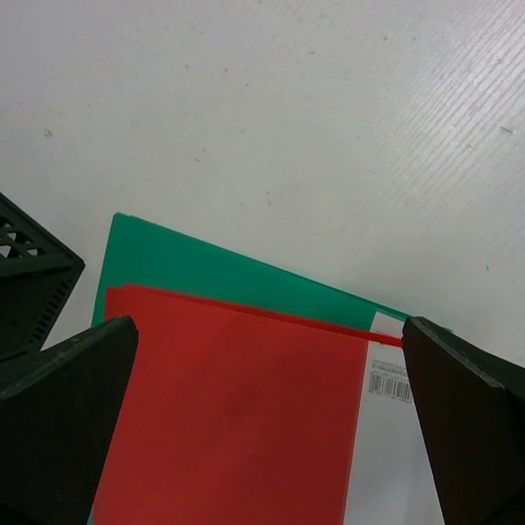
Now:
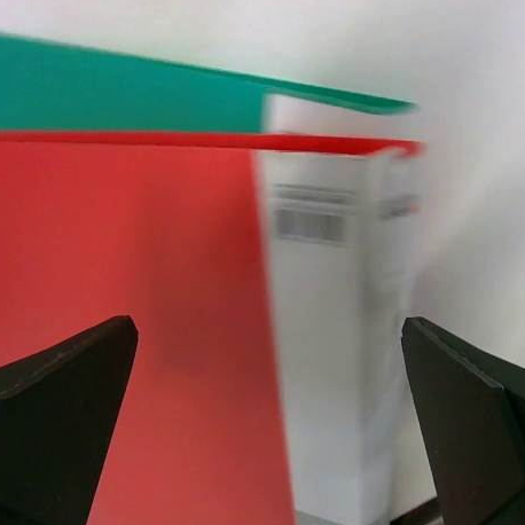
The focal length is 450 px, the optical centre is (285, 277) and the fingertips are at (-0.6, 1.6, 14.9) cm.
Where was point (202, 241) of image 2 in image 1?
[316, 384]
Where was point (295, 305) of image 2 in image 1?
[370, 436]
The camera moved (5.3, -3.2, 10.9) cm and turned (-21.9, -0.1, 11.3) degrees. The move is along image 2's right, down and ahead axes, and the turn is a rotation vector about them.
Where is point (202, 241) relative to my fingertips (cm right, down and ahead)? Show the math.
In image 1: (316, 384)
Lens distortion: small
Without the rotation = (316, 384) rotated by (21.9, 0.1, -11.3) degrees = (319, 203)
Parallax in x = 319 − 202 = 117 px
Pixels from centre = 319 − 285 = 34 px
Depth = (focal length × move right − pixels from centre × move ahead) ÷ parallax = (450 × 5.3 − 34 × 10.9) ÷ 117 = (2385 − 370.6) ÷ 117 = 2014.4 ÷ 117 = 17.2 cm
Right of the camera = (x − centre x) × depth ÷ focal length = (202 − 285) × 17.2 ÷ 450 = -3.2 cm
Down from the camera = (y − centre y) × depth ÷ focal length = (241 − 277) × 17.2 ÷ 450 = -1.4 cm
Offset = (right, down, depth) − fingertips = (-3.2, -1.4, 17.2) − (-0.6, 1.6, 14.9) = (-2.6, -3.0, 2.3) cm
Between the fingers? no
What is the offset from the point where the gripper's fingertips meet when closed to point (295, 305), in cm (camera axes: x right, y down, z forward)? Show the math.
In image 1: (370, 436)
Lens distortion: small
Without the rotation = (370, 436) rotated by (21.9, 0.1, -11.3) degrees = (378, 240)
Parallax in x = 378 − 295 = 83 px
Pixels from centre = 378 − 285 = 93 px
Depth = (focal length × move right − pixels from centre × move ahead) ÷ parallax = (450 × 5.3 − 93 × 10.9) ÷ 83 = (2385 − 1013.7) ÷ 83 = 1371.3 ÷ 83 = 16.5 cm
Right of the camera = (x − centre x) × depth ÷ focal length = (295 − 285) × 16.5 ÷ 450 = 0.4 cm
Down from the camera = (y − centre y) × depth ÷ focal length = (305 − 277) × 16.5 ÷ 450 = 1.0 cm
Offset = (right, down, depth) − fingertips = (0.4, 1.0, 16.5) − (-0.6, 1.6, 14.9) = (1.0, -0.6, 1.6) cm
Between the fingers? maybe
